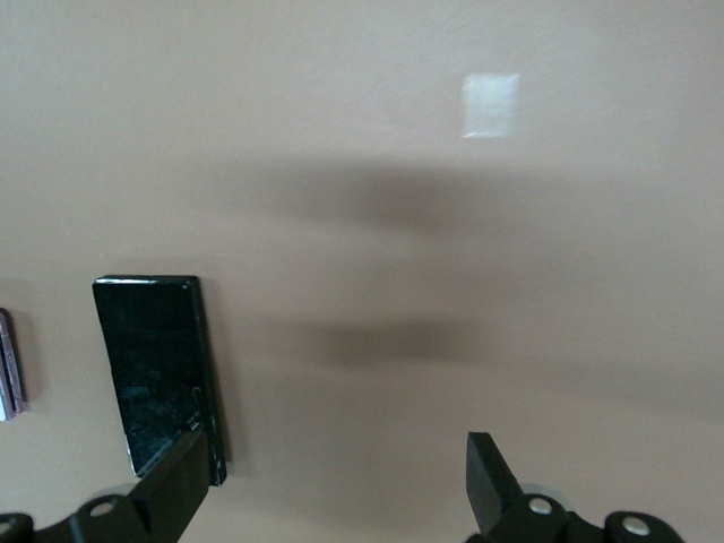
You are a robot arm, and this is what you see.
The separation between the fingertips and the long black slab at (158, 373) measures 189 mm.
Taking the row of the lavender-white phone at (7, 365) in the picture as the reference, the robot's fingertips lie below it.
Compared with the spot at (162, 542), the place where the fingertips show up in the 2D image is higher.
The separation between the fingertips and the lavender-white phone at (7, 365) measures 293 mm.
